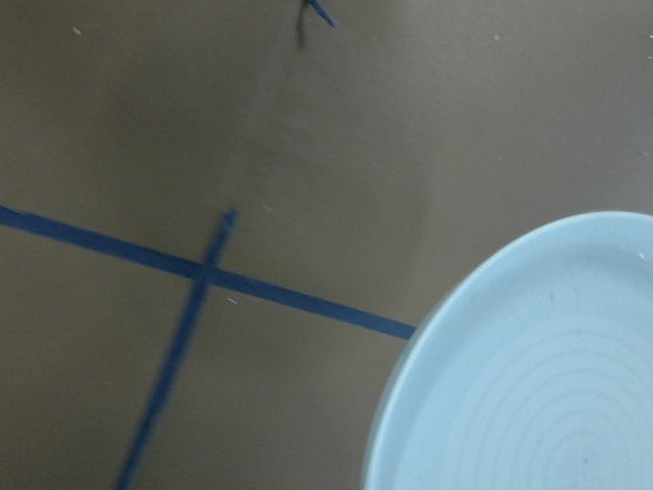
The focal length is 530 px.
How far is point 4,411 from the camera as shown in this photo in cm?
24.8

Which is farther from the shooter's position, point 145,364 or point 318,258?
point 318,258

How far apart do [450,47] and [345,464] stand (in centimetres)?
25.5

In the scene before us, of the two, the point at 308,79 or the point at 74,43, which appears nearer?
the point at 74,43

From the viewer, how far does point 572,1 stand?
0.350m

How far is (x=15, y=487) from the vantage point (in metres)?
0.251

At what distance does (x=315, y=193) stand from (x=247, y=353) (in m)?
0.094

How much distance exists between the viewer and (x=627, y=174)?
0.374m

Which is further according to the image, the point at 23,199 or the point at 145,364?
the point at 145,364

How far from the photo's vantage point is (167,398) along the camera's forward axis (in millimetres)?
272

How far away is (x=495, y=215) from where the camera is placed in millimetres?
336

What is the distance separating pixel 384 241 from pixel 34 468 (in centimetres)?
21.3

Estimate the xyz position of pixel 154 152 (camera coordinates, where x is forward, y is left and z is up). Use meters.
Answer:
(0.263, 0.085, 0.046)

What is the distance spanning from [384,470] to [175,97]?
19.9cm

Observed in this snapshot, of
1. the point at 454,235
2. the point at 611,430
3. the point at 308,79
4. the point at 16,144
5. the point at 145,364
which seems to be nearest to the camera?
the point at 611,430

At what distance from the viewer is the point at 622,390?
0.198 m

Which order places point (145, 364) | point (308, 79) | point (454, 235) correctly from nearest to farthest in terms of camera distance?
point (145, 364) < point (308, 79) < point (454, 235)

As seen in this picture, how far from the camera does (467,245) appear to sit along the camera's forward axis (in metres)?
0.330

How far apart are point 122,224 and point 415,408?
16.7cm

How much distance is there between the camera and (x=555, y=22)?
0.346 meters

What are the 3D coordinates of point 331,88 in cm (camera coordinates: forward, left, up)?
(29.4, -0.3, 8.7)

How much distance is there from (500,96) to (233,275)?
0.654ft

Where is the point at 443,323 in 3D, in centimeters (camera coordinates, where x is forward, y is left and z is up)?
(16.9, -3.7, -2.5)
